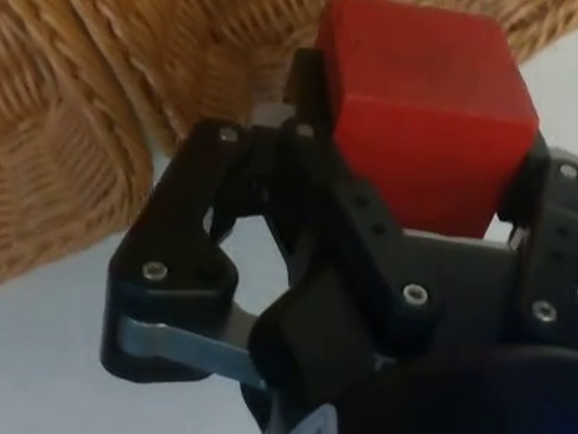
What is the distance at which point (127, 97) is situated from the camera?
34.1 cm

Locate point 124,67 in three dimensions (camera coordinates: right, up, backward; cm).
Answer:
(-5.9, 5.4, -32.6)

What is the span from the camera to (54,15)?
1.025ft

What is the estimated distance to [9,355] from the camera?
19.29 inches

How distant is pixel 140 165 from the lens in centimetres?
35.1

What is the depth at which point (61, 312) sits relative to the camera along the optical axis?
47.7 cm

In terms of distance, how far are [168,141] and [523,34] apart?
0.143m

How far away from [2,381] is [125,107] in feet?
0.754

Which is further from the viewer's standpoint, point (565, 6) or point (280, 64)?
point (280, 64)

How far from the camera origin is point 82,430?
0.537 metres

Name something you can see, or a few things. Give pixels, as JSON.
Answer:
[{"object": "cube", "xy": [427, 128]}]

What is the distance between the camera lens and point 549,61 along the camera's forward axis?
421 millimetres

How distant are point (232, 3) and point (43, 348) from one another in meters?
0.225

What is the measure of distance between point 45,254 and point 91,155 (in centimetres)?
4.6

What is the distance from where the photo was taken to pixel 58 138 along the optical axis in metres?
0.386

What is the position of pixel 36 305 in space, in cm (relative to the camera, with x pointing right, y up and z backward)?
(-13.1, -4.6, -47.1)
